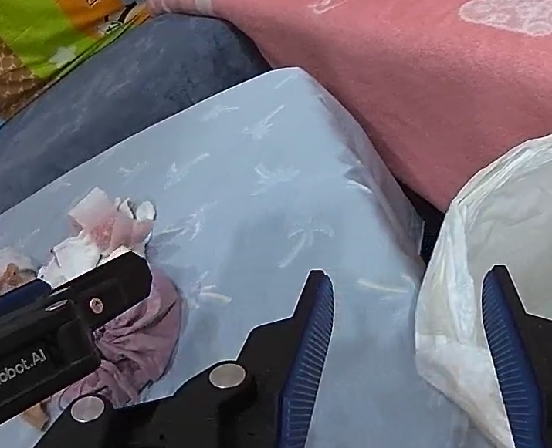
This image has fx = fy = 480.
Question: Give me the depth of the spot at 52,306. (in millimeters) Reply in plain English.
Answer: About 119 mm.

Question: Give me the depth of the spot at 316,423. (in millimeters) Reply in plain English.
Answer: About 252 mm.

Question: Give me the depth of the spot at 200,31. (in millimeters) Reply in plain English.
Answer: About 825 mm.

Question: Give me the depth of the spot at 474,418. (in millimeters) Reply in plain English.
Answer: About 201 mm.

Question: Give me the depth of the spot at 198,257. (in millimeters) Reply in plain English.
Answer: About 388 mm.

Question: Give me the depth of the spot at 370,351. (in millimeters) Reply in plain English.
Answer: About 266 mm.

